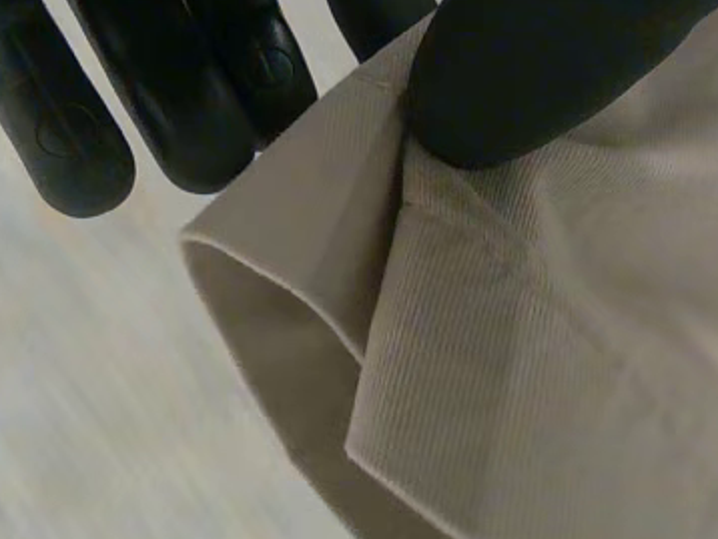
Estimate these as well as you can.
Find the depth of the spot at pixel (117, 371). Answer in metres. Answer in JSON.
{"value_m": 0.57}

Find the distance between the spot at pixel (51, 529) and the camera. Answer in metres. Answer in JSON.
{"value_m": 0.56}

Please report the distance between the lens and the spot at pixel (207, 523). Answer in metres. Answer in JSON.
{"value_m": 0.57}

What is the true 3D distance from the spot at pixel (81, 529) to the spot at pixel (117, 371) in metres? Answer in JSON.
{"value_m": 0.11}

Tell me the distance between the spot at pixel (189, 481) and the spot at pixel (51, 529). Answer in metres. Answer in JSON.
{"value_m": 0.10}

Find the real distance, not the image one, between the spot at pixel (147, 537) and the spot at pixel (207, 523). Answer in metres. Answer in JSON.
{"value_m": 0.04}

Is the separation between the spot at pixel (189, 481) and the camera under 1 m? Answer in JSON.
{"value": true}

